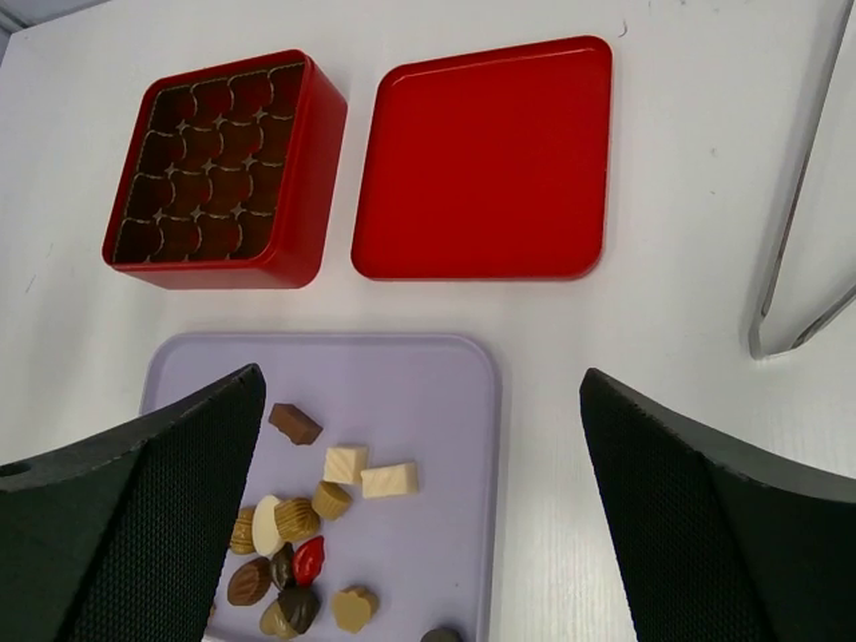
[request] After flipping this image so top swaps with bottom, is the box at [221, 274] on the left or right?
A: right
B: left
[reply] B: left
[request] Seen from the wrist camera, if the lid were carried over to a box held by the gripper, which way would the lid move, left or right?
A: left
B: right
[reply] A: left
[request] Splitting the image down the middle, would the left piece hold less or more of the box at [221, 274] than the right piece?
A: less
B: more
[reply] B: more
